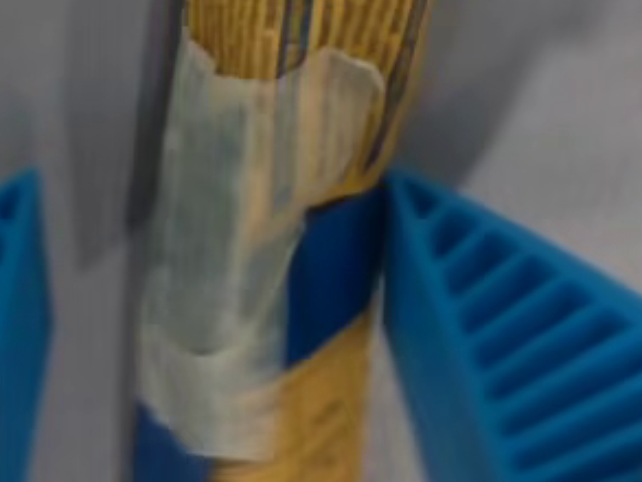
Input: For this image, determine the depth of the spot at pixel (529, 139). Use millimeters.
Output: 203 millimeters
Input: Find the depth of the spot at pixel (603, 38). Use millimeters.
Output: 196 millimeters
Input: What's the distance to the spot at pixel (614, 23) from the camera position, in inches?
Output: 7.7 inches
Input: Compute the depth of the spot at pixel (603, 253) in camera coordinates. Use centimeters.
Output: 21.2 centimeters
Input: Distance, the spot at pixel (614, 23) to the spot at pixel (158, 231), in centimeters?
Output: 7.3 centimeters
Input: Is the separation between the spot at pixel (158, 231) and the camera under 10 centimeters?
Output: no
